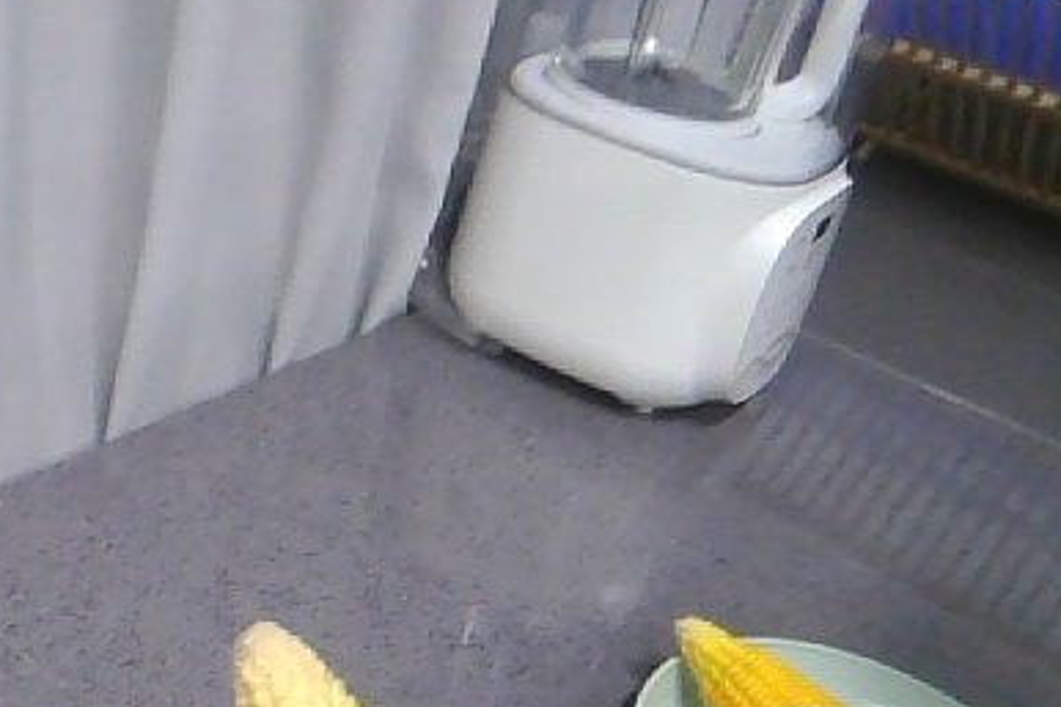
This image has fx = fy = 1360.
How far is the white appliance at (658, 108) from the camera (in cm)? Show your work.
Actual size ≈ 20.1 cm
Opposite edges: (518, 64), (845, 168)
Size in pixels = sqrt((845 - 518)^2 + (168 - 64)^2) = 343 px
Distance = focal length * actual size / size in pixels = 1360 * 20.1 / 343 = 79.7 cm
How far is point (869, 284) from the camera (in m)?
1.17
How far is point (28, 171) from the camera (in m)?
0.61
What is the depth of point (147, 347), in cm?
71.7
